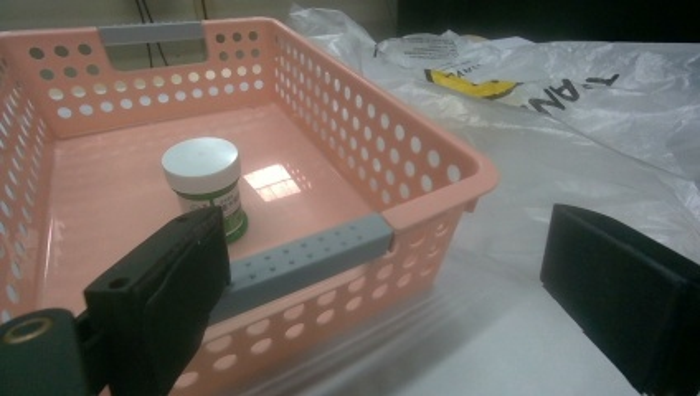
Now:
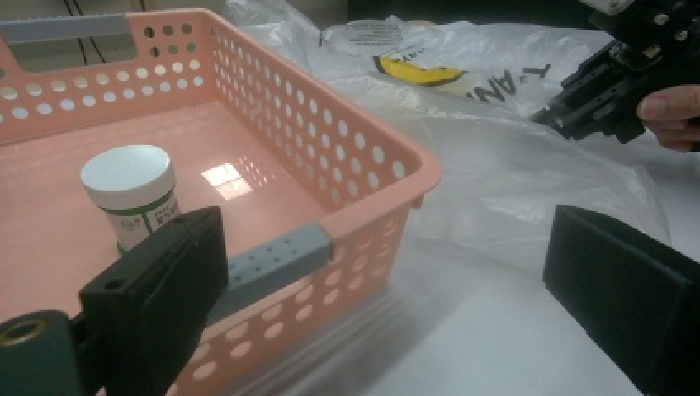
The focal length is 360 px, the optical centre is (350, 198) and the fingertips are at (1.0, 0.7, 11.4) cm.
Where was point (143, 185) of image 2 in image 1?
[215, 172]
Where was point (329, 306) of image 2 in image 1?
[376, 300]
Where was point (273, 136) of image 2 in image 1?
[327, 138]
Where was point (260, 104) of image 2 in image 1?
[316, 108]
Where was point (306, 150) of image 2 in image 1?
[359, 153]
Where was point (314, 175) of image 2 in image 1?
[365, 177]
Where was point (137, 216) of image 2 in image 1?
[206, 202]
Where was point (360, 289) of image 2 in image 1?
[407, 288]
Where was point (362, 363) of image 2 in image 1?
[405, 360]
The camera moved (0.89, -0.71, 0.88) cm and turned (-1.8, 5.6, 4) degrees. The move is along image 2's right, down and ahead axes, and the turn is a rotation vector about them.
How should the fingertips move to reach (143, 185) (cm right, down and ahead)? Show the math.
Match in image 1: (215, 172)
Lens distortion: small
With the camera's turn undone = (215, 172) rotated by (1.8, -5.6, -4) degrees = (171, 170)
Disparity in x = 171 - 143 = 28 px
Pixels from centre = 171 - 350 = -179 px
Depth = (focal length * move right - pixels from centre * move ahead) / disparity = (360 * 0.89 - (-179) * 0.88) / 28 = (320.4 - (-157.52)) / 28 = 477.92 / 28 = 17.1 cm
Right of the camera = (x - centre x) * depth / focal length = (143 - 350) * 17.1 / 360 = -9.8 cm
Down from the camera = (y - centre y) * depth / focal length = (185 - 198) * 17.1 / 360 = -0.6 cm
From the fingertips = (right, down, depth) - fingertips = (-9.8, -0.6, 17.1) - (1.0, 0.7, 11.4) = (-10.8, -1.3, 5.7) cm
Would closing now pinch that exact spot? no
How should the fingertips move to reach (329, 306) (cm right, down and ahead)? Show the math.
Match in image 1: (376, 300)
Lens distortion: small
With the camera's turn undone = (376, 300) rotated by (1.8, -5.6, -4) degrees = (347, 287)
Disparity in y = 287 - 306 = -19 px
Pixels from centre = 287 - 198 = 89 px
Depth = (focal length * move down - pixels from centre * move ahead) / disparity = (360 * (-0.71) - 89 * 0.88) / (-19) = (-255.6 - 78.32) / (-19) = -333.92 / (-19) = 17.6 cm
Right of the camera = (x - centre x) * depth / focal length = (329 - 350) * 17.6 / 360 = -1.0 cm
Down from the camera = (y - centre y) * depth / focal length = (306 - 198) * 17.6 / 360 = 5.3 cm
From the fingertips = (right, down, depth) - fingertips = (-1.0, 5.3, 17.6) - (1.0, 0.7, 11.4) = (-2.0, 4.6, 6.2) cm
Would closing now pinch that exact spot? no
